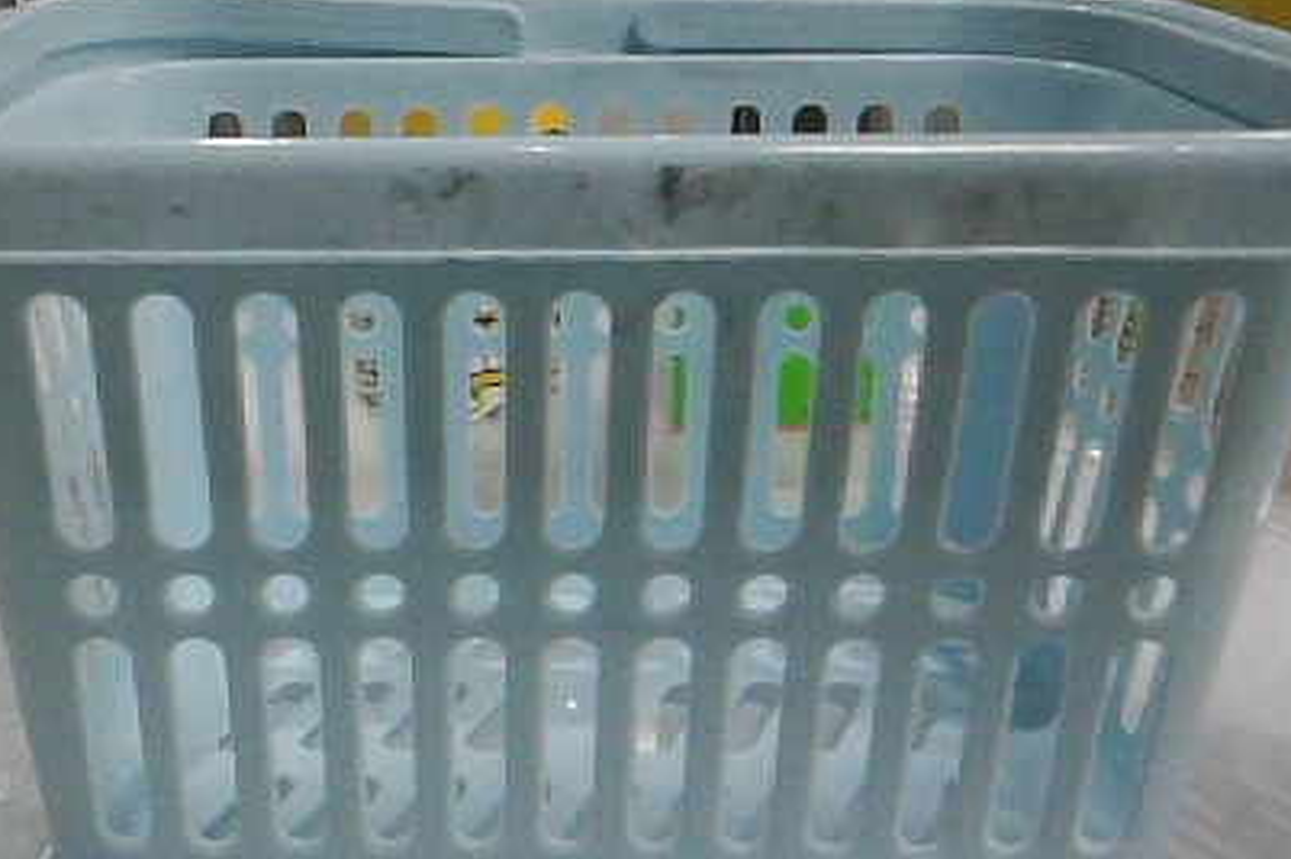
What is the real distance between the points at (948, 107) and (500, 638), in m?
0.240
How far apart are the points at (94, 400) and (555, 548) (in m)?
0.092
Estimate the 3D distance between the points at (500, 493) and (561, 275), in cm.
4.5
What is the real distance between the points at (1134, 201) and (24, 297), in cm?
19.2
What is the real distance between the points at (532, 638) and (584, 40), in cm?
22.3
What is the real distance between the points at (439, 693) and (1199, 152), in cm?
17.2
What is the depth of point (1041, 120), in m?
0.448
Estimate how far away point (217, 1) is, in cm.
45.8
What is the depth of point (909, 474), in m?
0.300
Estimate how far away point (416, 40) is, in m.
0.462
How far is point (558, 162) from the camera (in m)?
0.257
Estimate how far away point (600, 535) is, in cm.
30.8
